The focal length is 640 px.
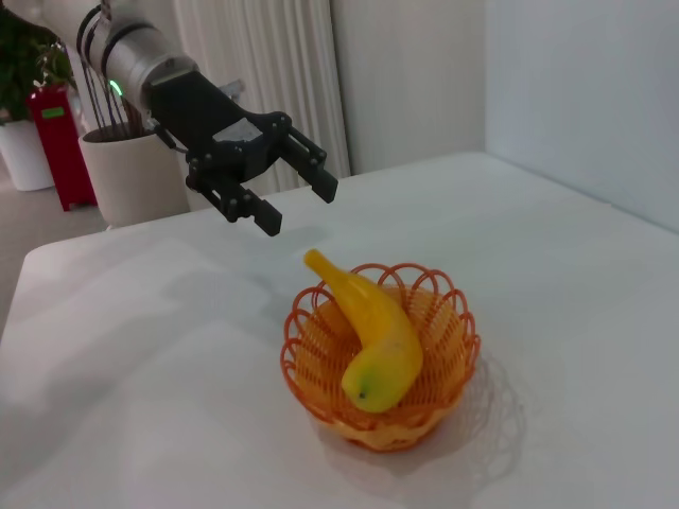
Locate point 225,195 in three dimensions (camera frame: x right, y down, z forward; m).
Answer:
(-0.087, -0.043, 0.464)

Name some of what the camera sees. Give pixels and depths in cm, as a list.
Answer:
- white planter (122, 174): 221.9 cm

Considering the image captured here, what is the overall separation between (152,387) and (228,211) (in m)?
0.137

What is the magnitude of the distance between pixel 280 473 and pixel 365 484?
50 millimetres

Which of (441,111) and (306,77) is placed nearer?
(441,111)

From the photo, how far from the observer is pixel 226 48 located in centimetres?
160.5

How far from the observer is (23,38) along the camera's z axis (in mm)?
2877

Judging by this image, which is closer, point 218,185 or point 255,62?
point 218,185

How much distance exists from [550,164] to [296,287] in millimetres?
352

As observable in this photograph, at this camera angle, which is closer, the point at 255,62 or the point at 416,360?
the point at 416,360

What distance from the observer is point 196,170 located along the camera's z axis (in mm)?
459

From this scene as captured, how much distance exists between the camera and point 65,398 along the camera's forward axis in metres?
0.463

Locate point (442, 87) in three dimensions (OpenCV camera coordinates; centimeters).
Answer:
(18.0, -31.3, 119.9)

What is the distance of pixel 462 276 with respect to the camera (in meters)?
0.559

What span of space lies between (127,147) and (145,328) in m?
1.773

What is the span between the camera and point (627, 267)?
0.539 meters

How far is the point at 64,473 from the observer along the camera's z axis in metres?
0.391

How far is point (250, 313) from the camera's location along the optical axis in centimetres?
54.3
